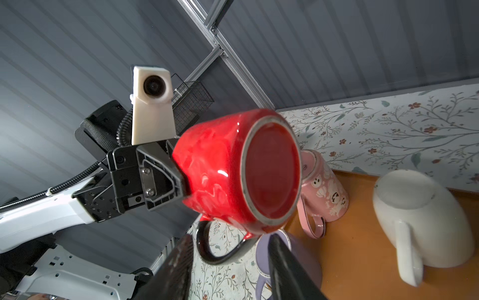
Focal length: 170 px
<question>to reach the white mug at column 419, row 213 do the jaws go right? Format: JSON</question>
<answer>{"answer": true}</answer>
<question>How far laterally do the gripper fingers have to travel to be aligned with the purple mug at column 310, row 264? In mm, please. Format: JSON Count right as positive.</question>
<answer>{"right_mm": 127}</answer>
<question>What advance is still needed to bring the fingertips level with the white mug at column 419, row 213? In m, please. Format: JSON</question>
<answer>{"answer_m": 0.068}</answer>
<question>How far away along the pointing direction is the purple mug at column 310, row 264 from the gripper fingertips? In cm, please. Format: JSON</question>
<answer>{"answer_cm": 10.5}</answer>
